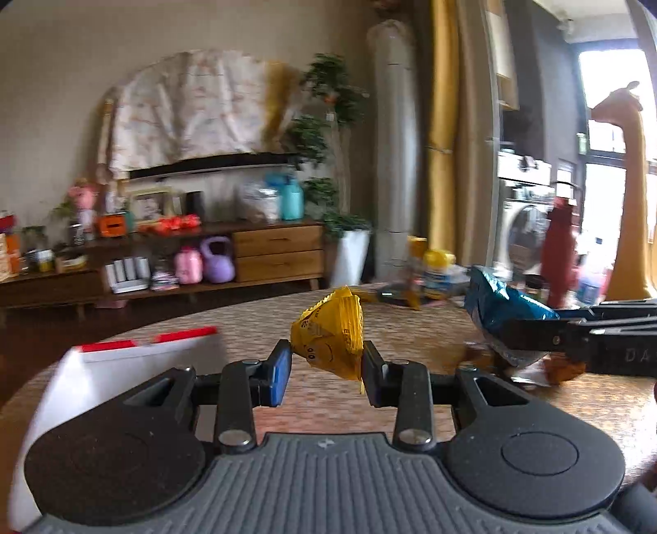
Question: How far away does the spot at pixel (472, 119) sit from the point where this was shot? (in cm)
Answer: 141.3 centimetres.

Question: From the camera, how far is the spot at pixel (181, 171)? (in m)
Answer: About 1.626 metres.

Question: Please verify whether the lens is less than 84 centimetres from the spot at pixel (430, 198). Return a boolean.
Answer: False

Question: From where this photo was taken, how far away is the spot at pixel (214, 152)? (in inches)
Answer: The spot at pixel (214, 152) sits about 62.0 inches away.

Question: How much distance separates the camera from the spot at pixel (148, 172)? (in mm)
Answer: Around 1567 millimetres.

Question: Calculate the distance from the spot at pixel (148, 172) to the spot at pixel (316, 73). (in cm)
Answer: Straight line: 114.2 centimetres.

